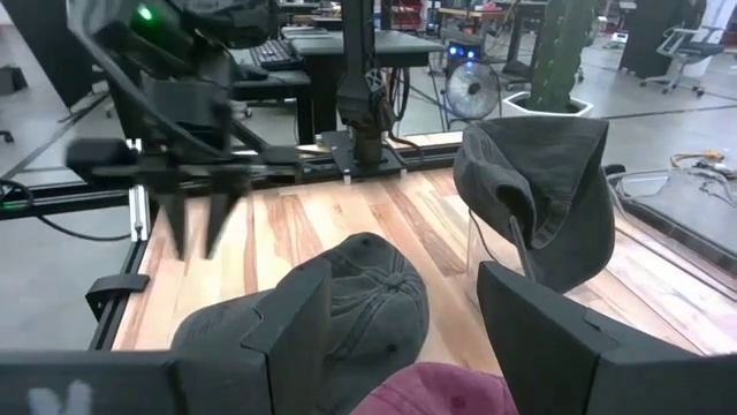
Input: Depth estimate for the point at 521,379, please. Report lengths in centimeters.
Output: 8 centimeters
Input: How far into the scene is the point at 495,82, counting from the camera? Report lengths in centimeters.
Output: 343 centimeters
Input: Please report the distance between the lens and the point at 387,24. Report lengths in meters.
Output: 1.53 meters
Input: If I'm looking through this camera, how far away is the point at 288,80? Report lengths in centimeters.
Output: 108 centimeters
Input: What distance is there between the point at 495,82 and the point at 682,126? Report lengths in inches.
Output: 71 inches
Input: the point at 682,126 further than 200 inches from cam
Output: no
